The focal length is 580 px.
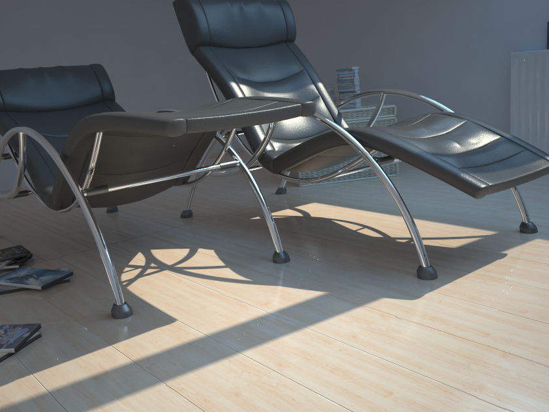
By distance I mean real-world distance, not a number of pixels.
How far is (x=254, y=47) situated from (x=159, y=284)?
1650mm

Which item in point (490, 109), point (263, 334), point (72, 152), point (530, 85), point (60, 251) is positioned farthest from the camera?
point (490, 109)

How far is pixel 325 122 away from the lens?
2456 millimetres

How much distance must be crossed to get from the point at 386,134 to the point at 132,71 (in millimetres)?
3722

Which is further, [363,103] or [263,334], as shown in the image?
[363,103]

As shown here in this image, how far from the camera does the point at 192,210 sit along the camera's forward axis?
370 cm

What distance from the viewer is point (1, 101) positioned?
3.02m

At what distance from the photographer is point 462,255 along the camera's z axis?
2.45m

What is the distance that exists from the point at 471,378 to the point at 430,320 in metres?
0.36

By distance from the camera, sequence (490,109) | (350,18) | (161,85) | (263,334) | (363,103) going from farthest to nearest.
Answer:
(161,85)
(350,18)
(363,103)
(490,109)
(263,334)

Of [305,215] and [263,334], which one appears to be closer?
[263,334]

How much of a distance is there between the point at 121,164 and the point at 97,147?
0.34 metres

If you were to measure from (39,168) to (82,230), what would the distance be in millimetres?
750

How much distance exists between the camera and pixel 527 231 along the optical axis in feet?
8.77

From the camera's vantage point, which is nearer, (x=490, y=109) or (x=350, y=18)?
(x=490, y=109)

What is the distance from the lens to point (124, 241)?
3080 mm

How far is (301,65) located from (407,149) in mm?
1377

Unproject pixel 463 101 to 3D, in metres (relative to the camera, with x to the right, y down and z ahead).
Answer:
(1.41, -0.79, 4.43)

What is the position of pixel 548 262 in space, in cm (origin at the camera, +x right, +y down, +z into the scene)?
(105, 22, 229)

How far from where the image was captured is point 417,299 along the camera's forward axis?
202cm

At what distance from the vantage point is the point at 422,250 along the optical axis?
2.21 m

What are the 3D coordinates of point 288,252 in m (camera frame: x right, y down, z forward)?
(0.07, 0.21, 2.66)

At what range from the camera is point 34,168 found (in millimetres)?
2707
